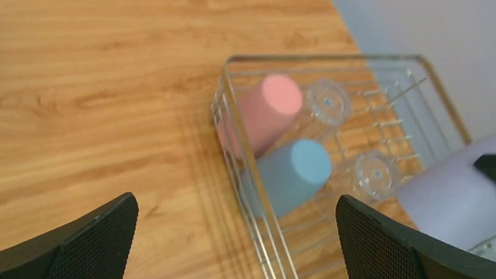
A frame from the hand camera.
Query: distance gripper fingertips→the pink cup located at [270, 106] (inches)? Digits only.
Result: 9.6
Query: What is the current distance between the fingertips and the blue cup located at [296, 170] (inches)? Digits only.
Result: 8.6
